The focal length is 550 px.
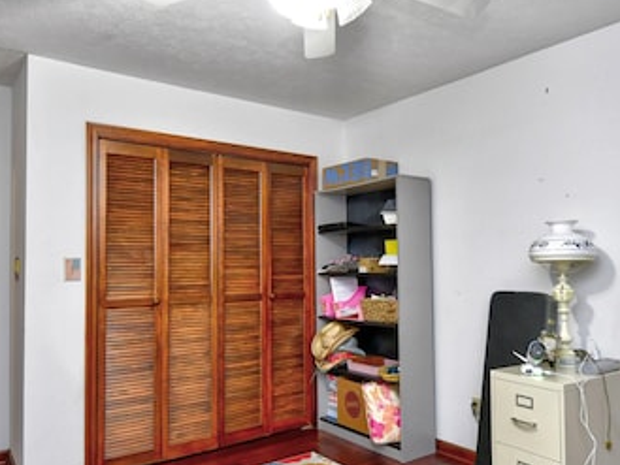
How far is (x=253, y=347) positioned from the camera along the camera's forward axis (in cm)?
395

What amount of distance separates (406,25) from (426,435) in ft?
8.27

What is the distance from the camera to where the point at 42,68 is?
3272 millimetres

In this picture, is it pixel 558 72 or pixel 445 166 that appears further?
pixel 445 166

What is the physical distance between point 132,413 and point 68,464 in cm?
42

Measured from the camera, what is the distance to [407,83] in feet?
11.8

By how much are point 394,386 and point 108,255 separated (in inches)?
79.1

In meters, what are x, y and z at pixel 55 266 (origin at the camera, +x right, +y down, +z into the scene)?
(-1.44, 0.20, 3.24)

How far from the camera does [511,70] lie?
3168mm

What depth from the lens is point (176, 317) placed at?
143 inches

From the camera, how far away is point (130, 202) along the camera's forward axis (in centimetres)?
351

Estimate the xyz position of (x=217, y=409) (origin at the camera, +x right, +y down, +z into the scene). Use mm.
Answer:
(-613, 1204, 3748)

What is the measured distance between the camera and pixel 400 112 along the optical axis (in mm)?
3993

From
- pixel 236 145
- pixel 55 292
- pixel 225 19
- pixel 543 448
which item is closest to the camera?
pixel 543 448

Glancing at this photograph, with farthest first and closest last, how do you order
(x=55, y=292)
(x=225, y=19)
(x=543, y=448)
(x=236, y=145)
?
(x=236, y=145) > (x=55, y=292) > (x=225, y=19) > (x=543, y=448)

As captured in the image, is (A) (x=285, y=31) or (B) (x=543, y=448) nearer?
(B) (x=543, y=448)

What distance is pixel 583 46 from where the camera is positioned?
9.14 feet

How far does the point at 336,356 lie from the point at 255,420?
728 millimetres

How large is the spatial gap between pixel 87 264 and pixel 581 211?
111 inches

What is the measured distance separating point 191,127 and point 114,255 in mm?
999

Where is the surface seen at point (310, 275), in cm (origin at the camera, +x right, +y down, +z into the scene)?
(1, 34, 424)

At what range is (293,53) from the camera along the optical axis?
122 inches

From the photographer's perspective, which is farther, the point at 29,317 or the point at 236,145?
the point at 236,145
